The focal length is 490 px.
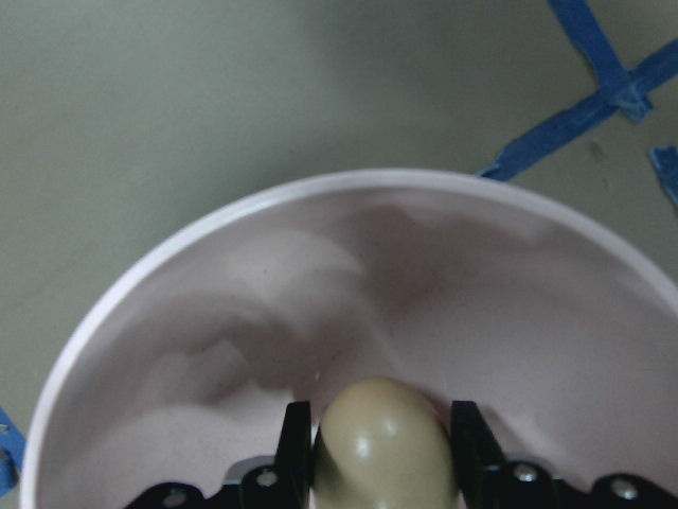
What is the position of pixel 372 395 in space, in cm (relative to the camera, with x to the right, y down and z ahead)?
(0.8, 3.9, 13.5)

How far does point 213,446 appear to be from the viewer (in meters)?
0.15

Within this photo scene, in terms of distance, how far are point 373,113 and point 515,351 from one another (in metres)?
0.09

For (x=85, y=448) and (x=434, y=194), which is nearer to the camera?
(x=85, y=448)

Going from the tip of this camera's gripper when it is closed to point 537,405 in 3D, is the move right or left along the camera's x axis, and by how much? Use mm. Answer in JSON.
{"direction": "right", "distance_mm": 48}

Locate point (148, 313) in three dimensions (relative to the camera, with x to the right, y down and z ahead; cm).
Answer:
(-4.9, 1.5, 12.2)

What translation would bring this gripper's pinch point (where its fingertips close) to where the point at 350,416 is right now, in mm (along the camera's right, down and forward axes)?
(-10, -15, -29)

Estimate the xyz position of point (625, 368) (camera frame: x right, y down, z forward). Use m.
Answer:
(0.079, 0.032, 0.137)

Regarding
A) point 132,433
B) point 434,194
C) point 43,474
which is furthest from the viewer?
point 434,194

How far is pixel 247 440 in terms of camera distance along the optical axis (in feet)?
0.50

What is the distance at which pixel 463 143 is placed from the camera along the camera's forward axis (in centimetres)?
15.6

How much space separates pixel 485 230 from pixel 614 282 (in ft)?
0.15

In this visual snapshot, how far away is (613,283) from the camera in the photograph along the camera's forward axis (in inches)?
5.95

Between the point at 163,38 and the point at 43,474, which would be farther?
the point at 163,38

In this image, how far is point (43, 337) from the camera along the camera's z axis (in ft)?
0.55

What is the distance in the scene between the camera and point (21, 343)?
6.59 inches

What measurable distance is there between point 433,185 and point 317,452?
3.27 inches

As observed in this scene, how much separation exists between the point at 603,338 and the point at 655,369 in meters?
0.01

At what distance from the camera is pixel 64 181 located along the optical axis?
6.30 inches

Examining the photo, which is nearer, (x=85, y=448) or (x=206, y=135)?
(x=85, y=448)

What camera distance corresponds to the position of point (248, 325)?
0.15m

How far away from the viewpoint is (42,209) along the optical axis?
16.1 cm

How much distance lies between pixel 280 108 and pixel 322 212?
38 millimetres

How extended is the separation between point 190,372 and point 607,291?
12.6 centimetres

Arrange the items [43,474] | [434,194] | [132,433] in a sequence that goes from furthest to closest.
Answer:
[434,194], [132,433], [43,474]

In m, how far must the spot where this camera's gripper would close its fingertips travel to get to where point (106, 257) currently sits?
0.11
